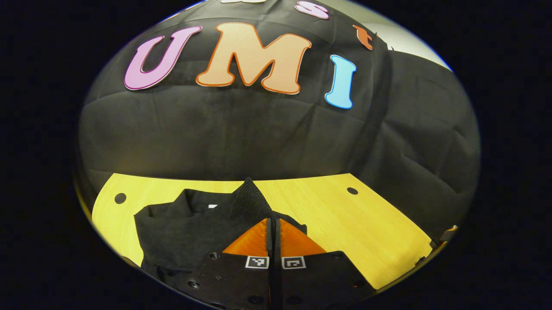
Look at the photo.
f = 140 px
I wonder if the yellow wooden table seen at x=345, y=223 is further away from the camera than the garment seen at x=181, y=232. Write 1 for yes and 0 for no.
1
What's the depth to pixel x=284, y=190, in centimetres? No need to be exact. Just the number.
44
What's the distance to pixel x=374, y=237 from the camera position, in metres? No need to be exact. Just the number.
0.25
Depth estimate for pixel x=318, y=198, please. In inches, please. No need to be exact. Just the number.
17
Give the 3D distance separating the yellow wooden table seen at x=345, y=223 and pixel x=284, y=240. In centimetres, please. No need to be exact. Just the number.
32
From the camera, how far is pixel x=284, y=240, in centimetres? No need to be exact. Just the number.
9
